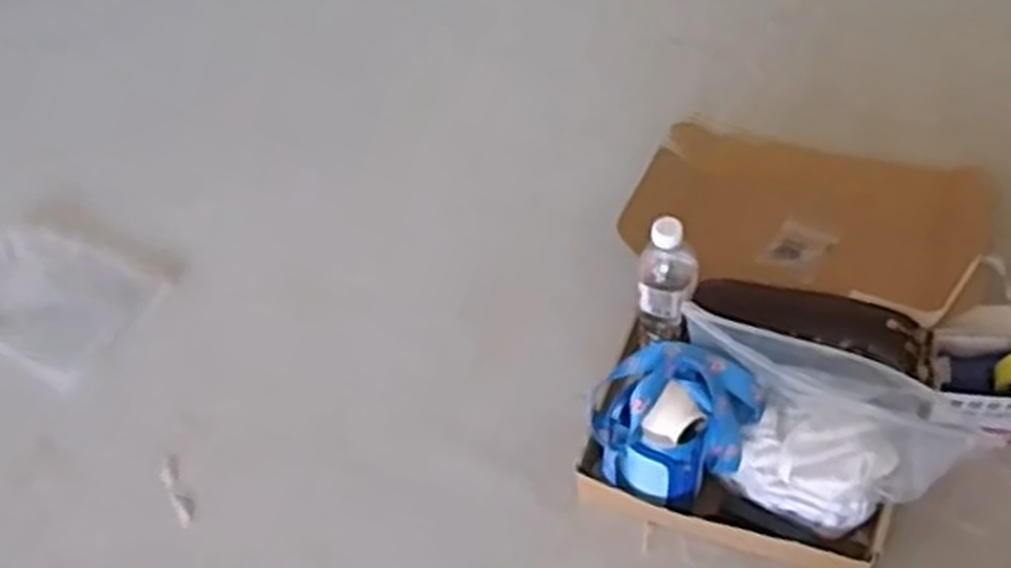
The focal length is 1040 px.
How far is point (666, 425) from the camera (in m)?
0.993
